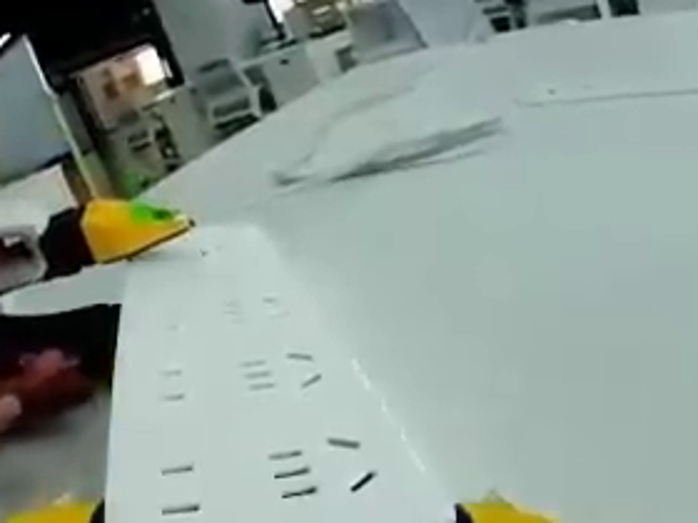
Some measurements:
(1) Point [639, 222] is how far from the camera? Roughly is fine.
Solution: From the look of it, point [639, 222] is 225 mm from the camera.
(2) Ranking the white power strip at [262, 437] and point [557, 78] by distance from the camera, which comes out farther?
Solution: Between point [557, 78] and the white power strip at [262, 437], the one that lies farther from the camera is point [557, 78].
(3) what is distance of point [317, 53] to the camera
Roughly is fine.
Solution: From the look of it, point [317, 53] is 3506 mm from the camera.
